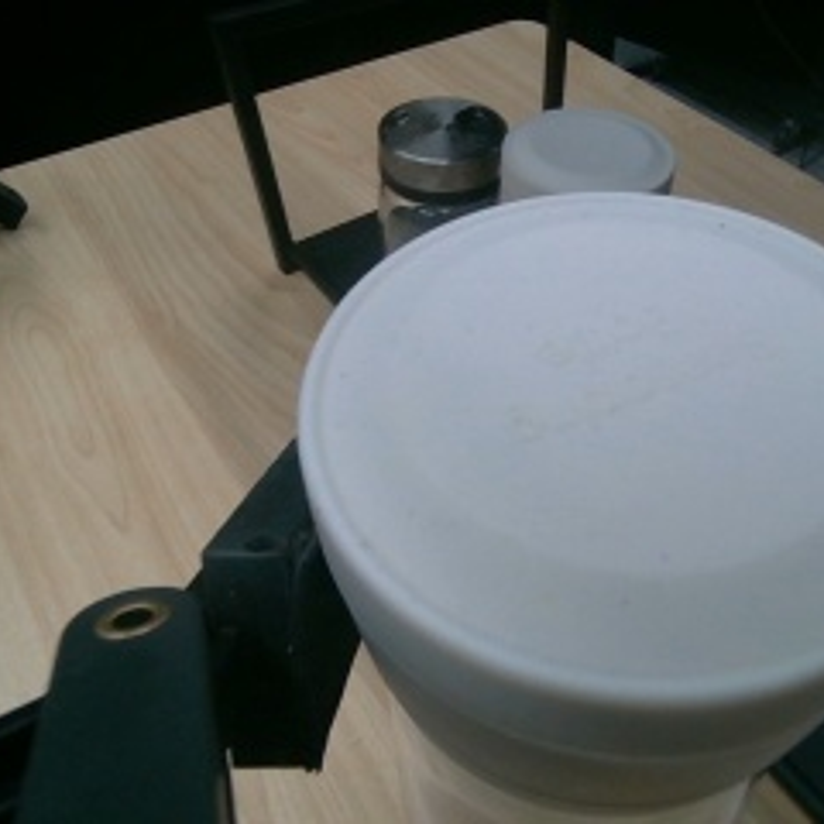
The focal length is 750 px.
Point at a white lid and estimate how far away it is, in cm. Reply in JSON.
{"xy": [575, 149], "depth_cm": 24.3}
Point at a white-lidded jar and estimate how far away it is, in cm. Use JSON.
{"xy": [636, 444], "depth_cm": 6.6}
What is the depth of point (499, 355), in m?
0.073
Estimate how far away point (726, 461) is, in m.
0.065
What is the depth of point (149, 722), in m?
0.054
